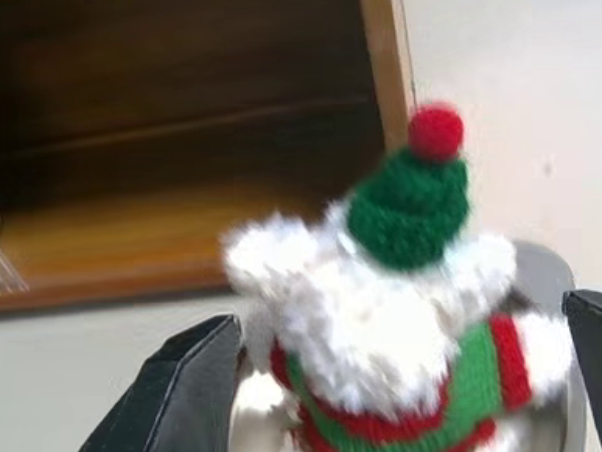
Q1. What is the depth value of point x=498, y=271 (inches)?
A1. 5.6 inches

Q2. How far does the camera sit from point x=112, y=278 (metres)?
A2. 0.309 metres

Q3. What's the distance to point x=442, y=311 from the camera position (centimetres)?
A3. 14.0 centimetres

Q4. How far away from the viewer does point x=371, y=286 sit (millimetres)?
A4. 140 millimetres

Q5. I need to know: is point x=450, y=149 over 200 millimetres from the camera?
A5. Nope

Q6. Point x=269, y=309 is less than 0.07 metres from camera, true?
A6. Nope

